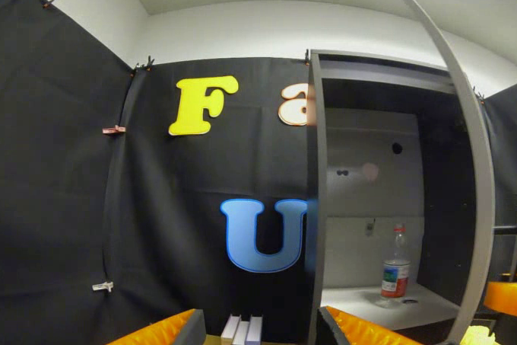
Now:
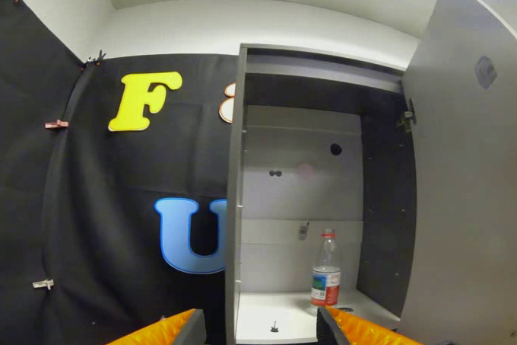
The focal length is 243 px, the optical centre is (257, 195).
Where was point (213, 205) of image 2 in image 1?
[278, 205]
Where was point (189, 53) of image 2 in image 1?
[241, 57]
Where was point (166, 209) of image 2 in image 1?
[231, 210]
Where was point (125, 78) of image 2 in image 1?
[180, 83]
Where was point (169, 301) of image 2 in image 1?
[230, 301]
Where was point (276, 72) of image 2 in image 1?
[341, 77]
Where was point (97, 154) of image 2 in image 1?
[159, 158]
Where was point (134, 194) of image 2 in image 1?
[200, 196]
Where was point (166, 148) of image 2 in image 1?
[229, 151]
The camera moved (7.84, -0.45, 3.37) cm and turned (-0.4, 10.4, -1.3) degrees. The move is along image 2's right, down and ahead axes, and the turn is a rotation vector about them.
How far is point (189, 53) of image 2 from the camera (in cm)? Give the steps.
Match in image 1: (241, 57)
Lens distortion: too large to triangulate
Depth by eye: about 95.6 cm
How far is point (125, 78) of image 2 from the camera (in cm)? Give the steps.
Match in image 1: (180, 83)
Lens distortion: too large to triangulate
Depth by eye: about 87.6 cm
